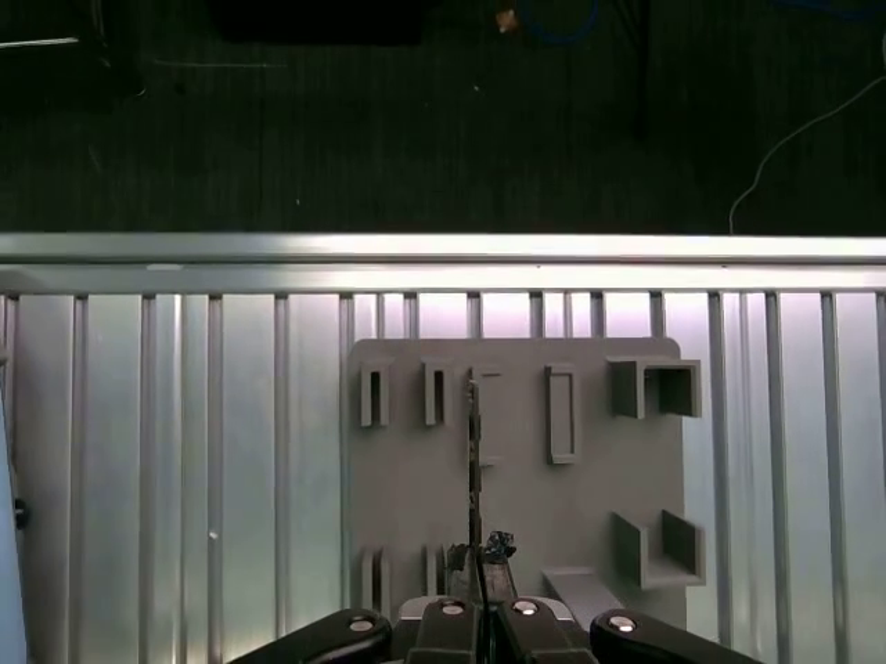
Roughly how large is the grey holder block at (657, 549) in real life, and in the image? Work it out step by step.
Physical span ≈ 5.1 cm
Edges: (613, 552), (703, 547)
Span in the image = sqrt((703 - 613)^2 + (552 - 547)^2) = 90 px
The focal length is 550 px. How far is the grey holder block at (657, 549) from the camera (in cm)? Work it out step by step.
Distance = focal length * physical span / span in the image = 550 * 5.1 / 90 = 31.2 cm
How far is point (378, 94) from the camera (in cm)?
116.8
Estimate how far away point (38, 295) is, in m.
0.324
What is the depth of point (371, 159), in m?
1.156
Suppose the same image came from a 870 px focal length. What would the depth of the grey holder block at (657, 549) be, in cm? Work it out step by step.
Distance = focal length * physical span / span in the image = 870 * 5.1 / 90 = 49.3 cm
